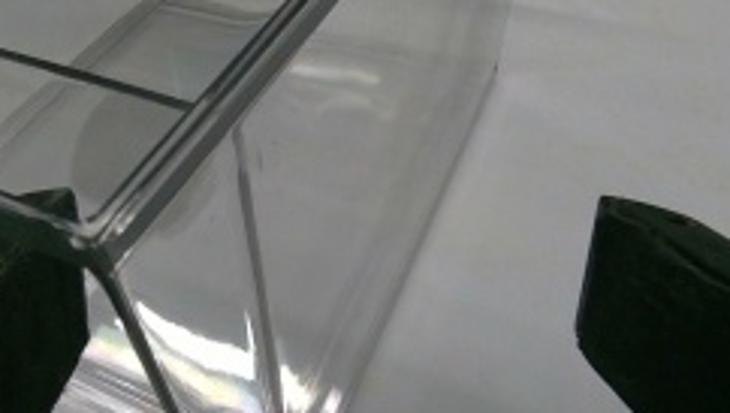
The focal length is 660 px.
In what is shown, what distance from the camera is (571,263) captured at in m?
0.19

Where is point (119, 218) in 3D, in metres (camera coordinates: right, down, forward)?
(-0.017, 0.001, 0.043)

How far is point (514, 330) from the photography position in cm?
17.4

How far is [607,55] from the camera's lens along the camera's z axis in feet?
0.83

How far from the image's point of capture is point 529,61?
251 millimetres

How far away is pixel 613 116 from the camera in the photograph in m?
0.23

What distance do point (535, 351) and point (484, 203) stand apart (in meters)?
0.05

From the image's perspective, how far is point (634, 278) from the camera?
3.52 inches

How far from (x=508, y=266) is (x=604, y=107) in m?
0.08

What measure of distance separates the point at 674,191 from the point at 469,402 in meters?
0.10

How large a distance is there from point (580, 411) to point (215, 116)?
130mm

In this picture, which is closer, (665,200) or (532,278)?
(532,278)

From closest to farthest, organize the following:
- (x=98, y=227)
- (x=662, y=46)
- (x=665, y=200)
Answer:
(x=98, y=227), (x=665, y=200), (x=662, y=46)

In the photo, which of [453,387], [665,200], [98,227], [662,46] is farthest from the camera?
[662,46]

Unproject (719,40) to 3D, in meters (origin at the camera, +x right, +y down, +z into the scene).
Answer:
(0.130, -0.061, 0.261)

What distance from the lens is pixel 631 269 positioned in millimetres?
90

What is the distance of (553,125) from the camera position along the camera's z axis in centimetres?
22.8

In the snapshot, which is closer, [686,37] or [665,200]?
[665,200]

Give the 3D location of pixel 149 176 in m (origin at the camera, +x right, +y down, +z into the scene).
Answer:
(-0.016, -0.002, 0.048)

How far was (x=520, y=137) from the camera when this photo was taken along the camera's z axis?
0.22 meters

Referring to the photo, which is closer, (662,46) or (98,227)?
(98,227)

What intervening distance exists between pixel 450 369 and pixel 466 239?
0.04 meters

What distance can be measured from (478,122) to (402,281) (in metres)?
0.07
